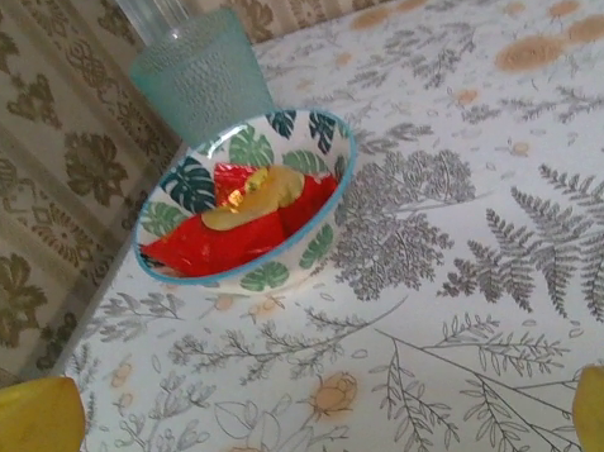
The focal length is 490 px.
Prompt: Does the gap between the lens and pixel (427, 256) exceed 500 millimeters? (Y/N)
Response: N

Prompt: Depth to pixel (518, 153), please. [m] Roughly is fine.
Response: about 0.26 meters

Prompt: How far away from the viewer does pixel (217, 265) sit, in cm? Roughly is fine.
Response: about 23 centimeters

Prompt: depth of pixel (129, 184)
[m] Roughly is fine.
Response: about 0.48 meters

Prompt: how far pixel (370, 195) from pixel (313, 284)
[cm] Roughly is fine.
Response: about 7 centimeters

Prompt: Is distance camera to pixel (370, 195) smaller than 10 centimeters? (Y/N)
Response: N

